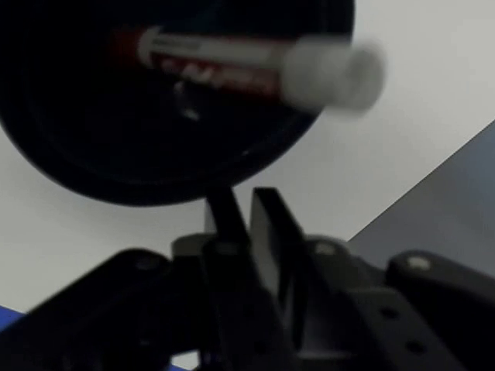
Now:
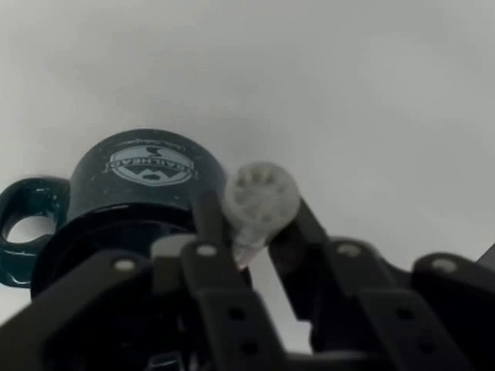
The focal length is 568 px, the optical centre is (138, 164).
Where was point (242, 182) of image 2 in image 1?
moved
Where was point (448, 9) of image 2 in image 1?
out of view
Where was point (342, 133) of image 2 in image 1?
out of view
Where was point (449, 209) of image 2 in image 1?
out of view
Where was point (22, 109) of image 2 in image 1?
out of view
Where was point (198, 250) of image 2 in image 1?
on the gripper
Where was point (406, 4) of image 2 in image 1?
out of view
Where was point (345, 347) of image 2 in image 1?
on the gripper
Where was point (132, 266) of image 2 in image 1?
on the gripper
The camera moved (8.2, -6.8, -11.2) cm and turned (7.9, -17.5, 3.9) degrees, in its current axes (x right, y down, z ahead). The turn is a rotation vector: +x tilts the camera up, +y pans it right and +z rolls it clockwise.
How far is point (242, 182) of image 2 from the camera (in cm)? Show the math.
Same point in image 1: it moved, so can't triangulate
Estimated depth ≈ 15.4 cm
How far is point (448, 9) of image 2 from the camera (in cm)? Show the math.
Same point in image 1: out of view, so can't triangulate
Estimated depth ≈ 28.1 cm
